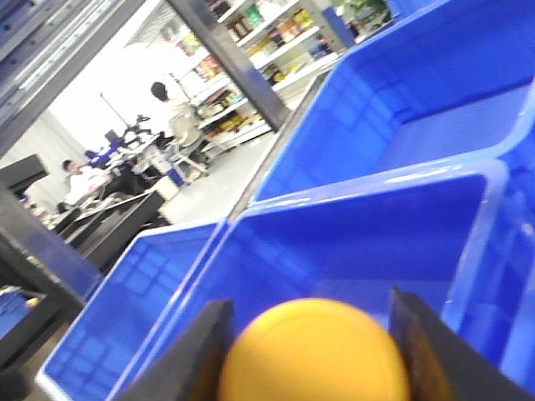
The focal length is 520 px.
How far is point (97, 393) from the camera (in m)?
0.99
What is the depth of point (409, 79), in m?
0.82
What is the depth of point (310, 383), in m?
0.10
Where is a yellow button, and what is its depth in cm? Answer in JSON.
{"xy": [313, 386], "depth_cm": 9.5}
